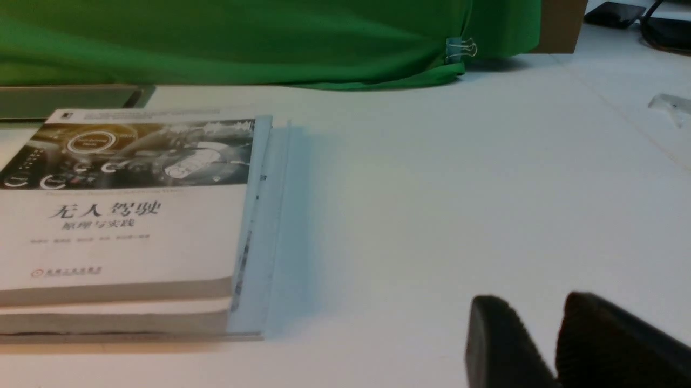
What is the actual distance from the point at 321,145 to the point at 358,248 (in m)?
0.14

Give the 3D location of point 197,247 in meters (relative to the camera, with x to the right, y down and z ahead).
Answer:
(-0.084, 0.024, 0.260)

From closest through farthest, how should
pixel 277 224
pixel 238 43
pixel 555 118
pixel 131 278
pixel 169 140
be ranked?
pixel 131 278 → pixel 277 224 → pixel 169 140 → pixel 555 118 → pixel 238 43

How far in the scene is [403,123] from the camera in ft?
1.51

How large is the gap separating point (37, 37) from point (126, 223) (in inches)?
14.52

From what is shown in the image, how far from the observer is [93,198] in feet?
0.99

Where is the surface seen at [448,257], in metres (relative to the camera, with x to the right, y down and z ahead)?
(0.057, 0.034, 0.301)

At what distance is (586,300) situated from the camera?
0.332 feet

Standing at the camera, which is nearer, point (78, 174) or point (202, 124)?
point (78, 174)

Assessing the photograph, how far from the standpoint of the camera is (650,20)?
659 mm

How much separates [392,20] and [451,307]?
0.34 meters

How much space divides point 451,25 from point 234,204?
33.0cm

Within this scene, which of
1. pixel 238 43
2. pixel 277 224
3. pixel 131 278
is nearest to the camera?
pixel 131 278

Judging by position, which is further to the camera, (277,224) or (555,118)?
(555,118)

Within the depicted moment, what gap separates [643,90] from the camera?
0.50 metres

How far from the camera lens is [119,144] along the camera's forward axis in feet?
1.18

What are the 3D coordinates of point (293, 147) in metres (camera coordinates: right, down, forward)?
(-0.054, -0.049, 0.428)

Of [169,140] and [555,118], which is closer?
[169,140]

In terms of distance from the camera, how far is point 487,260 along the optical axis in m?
0.30

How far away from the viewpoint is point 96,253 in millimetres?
258

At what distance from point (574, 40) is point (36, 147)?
0.56 metres

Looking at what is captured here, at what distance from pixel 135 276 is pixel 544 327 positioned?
20.8 centimetres

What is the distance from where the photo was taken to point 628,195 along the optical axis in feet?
1.14
